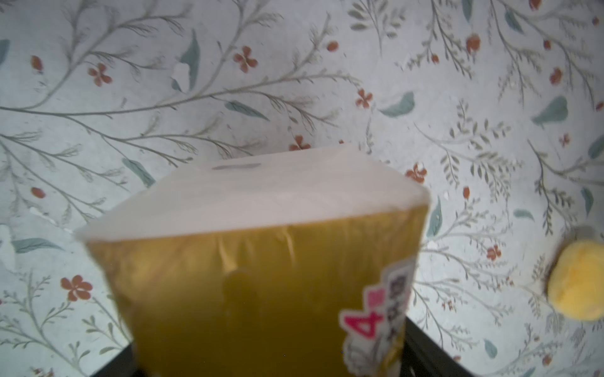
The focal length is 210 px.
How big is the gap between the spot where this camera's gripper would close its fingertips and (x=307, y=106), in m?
0.112

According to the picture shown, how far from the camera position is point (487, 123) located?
158 millimetres

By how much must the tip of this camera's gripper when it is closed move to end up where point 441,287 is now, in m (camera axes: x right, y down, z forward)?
(0.129, 0.029, 0.082)

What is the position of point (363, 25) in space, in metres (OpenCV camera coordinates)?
(0.050, -0.099, 0.137)

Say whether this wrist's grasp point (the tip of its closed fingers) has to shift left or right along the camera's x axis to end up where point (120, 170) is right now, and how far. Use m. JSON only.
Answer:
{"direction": "left", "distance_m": 0.106}

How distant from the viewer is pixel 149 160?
0.135 meters

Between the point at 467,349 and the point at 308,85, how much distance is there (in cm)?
25.6

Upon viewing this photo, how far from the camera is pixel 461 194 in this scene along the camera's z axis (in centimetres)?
16.5

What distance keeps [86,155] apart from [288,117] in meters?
0.128

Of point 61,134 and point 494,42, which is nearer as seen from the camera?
point 61,134

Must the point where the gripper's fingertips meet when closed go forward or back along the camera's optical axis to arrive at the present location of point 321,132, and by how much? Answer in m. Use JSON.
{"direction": "forward", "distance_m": 0.050}

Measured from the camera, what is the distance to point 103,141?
0.131 m

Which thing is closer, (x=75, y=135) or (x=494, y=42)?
(x=75, y=135)

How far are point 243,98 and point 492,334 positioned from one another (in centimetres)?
28.5

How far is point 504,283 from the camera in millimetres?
184

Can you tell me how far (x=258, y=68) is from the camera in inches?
5.28

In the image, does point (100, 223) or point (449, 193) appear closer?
point (100, 223)

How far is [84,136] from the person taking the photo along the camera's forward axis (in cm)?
12.9

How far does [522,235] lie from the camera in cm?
17.8

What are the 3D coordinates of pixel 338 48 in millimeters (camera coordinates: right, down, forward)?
(33, -85, 138)

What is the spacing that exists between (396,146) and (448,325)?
0.516 ft

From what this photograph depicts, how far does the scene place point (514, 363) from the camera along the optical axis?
0.200 meters

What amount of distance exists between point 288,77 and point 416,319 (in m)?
0.208

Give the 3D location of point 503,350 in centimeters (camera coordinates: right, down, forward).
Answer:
(20.1, 14.2, 19.6)

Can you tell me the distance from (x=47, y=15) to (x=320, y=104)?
0.162 m
